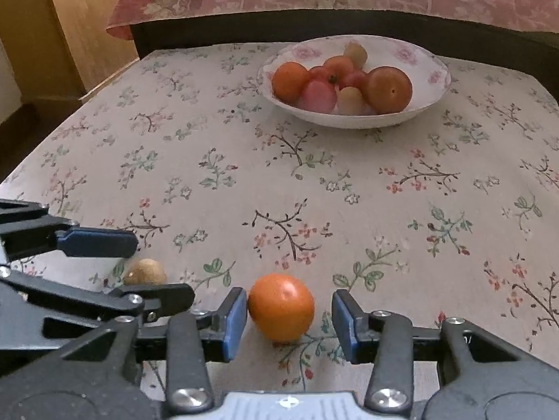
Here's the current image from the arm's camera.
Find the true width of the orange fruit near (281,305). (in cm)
2.7 centimeters
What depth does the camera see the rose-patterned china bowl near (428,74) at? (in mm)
294 millimeters
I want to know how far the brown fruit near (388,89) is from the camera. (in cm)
25.4 centimeters
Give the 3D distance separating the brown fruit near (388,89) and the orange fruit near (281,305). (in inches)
7.9 inches
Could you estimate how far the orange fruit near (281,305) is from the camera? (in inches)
5.3 inches
